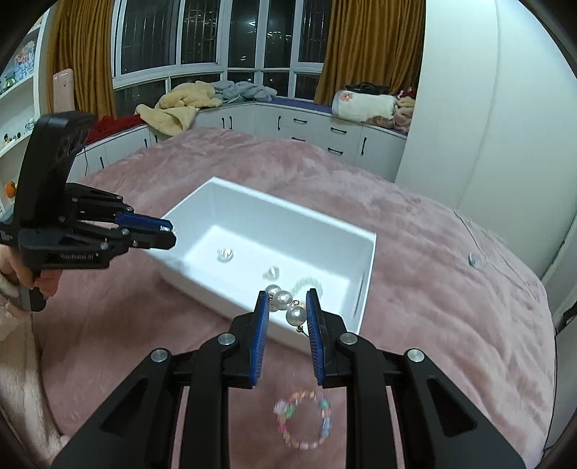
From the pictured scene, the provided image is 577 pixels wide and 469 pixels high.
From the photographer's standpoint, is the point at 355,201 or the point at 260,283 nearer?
the point at 260,283

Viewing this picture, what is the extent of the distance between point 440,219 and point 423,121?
66.9 cm

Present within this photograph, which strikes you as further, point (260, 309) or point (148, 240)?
point (148, 240)

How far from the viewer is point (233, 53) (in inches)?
71.53

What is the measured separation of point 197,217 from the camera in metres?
0.357

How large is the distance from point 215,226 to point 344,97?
1.403 meters

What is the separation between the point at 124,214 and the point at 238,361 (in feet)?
0.571

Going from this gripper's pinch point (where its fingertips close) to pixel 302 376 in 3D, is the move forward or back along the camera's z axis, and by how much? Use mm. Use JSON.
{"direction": "forward", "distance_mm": 114}

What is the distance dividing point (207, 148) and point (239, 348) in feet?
2.811

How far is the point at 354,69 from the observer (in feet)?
4.836

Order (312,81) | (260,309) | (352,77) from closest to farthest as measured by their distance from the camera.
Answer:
(260,309), (352,77), (312,81)

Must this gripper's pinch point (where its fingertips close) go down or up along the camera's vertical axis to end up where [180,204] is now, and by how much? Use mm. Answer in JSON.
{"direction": "up", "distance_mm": 89}

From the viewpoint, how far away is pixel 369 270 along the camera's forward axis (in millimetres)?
262

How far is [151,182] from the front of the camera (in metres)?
0.585

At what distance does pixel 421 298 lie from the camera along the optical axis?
331 millimetres

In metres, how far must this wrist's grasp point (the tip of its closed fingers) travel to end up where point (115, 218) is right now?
0.170

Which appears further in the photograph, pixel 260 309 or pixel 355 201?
pixel 355 201

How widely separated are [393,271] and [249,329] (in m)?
0.361

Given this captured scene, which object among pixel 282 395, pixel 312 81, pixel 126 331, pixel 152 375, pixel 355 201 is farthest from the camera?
pixel 312 81

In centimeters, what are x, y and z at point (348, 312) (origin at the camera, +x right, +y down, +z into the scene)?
(8.2, 9.9, 28.7)

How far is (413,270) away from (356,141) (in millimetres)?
1319

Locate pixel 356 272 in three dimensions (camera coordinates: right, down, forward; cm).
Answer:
(10.9, 5.2, 33.9)

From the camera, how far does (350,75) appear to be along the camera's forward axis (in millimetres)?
1511

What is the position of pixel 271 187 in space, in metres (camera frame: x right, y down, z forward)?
(-0.042, -0.133, 0.553)

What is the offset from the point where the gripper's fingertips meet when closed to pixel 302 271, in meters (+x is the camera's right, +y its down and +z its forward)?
(0.022, 0.017, 0.242)

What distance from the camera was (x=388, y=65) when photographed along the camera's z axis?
4.292ft

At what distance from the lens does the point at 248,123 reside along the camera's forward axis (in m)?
1.852
